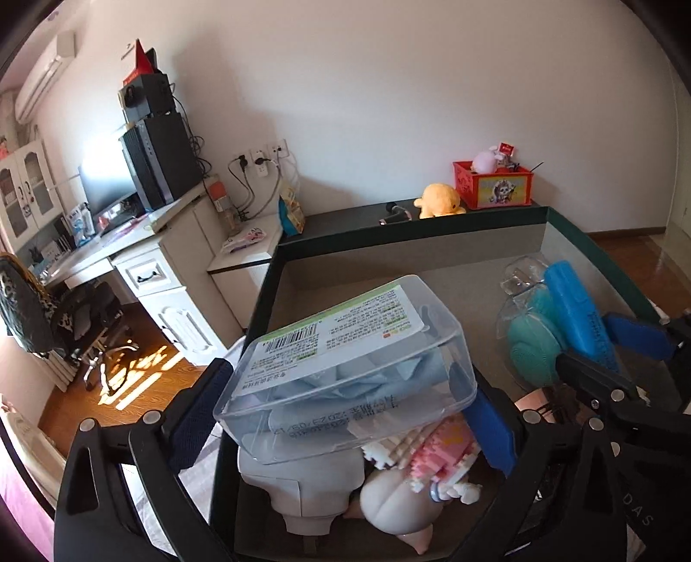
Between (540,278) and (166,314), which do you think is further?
(166,314)

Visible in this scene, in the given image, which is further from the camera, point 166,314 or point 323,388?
point 166,314

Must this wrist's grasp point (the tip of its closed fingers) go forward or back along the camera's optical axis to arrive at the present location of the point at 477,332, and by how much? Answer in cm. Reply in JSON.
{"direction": "forward", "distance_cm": 4.9}

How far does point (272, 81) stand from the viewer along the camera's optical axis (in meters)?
0.853

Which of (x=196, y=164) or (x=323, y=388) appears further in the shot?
(x=196, y=164)

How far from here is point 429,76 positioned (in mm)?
827

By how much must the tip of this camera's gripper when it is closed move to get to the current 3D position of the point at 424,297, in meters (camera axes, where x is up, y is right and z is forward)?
(0.030, 0.033, -0.033)

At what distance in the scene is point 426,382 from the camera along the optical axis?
7.5 cm

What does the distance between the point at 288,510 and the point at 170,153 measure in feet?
3.767

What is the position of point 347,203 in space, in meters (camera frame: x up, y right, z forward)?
(0.377, 0.036, 1.204)

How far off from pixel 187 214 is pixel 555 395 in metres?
1.090

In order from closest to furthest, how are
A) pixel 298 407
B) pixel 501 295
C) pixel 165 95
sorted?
pixel 298 407 < pixel 501 295 < pixel 165 95

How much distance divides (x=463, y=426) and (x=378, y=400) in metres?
0.046

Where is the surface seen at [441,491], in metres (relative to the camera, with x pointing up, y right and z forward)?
(-0.081, 0.040, 0.075)

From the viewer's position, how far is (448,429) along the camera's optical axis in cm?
8.6

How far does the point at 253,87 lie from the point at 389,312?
1210 mm

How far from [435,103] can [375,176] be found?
448 mm

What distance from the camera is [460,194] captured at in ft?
3.515

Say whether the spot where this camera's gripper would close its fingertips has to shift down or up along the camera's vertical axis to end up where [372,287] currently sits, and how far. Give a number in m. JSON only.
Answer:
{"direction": "up", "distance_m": 0.032}

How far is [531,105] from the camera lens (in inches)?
32.22

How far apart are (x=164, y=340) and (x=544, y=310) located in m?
1.738

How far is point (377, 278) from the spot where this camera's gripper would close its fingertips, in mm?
128

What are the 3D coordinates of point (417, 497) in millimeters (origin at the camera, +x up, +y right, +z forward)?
(-85, 31, 77)

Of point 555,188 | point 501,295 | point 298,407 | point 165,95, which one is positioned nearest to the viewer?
point 298,407

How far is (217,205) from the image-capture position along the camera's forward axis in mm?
1046

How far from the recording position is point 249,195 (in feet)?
3.773

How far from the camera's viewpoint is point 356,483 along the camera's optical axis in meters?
0.092
